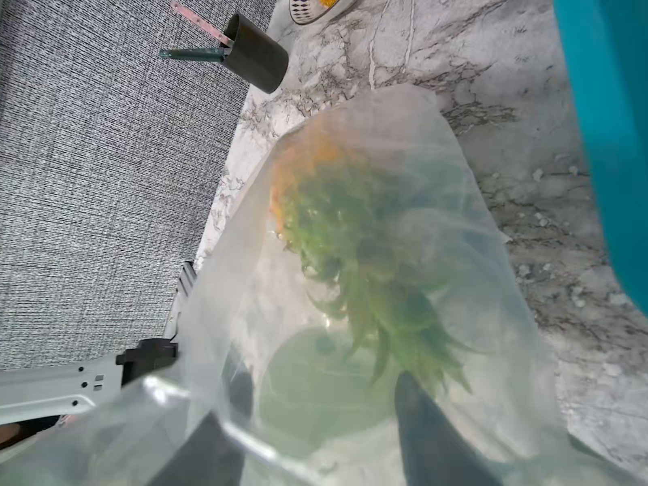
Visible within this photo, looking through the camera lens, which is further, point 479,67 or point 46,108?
point 46,108

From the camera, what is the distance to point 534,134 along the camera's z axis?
203 mm

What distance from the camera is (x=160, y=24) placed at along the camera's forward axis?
21.10 inches

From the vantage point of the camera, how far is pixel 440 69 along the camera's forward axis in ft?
0.889

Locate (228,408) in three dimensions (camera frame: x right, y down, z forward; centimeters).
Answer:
(-2.7, 4.3, 7.6)

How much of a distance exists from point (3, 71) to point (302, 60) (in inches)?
19.26

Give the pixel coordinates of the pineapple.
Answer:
(365, 235)

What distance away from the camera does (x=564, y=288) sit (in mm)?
177

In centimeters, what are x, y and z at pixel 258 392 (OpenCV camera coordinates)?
(-4.2, 8.8, 17.5)

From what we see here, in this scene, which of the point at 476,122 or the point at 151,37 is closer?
the point at 476,122

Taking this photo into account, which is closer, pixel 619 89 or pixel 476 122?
pixel 619 89

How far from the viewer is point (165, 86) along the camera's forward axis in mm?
576

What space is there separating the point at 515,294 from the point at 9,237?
2.595 feet

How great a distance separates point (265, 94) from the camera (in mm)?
540

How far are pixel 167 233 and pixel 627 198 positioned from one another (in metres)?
0.763

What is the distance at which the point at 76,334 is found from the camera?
63.2 cm

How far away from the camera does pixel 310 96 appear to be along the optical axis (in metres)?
0.426

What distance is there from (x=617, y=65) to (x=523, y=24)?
171 millimetres
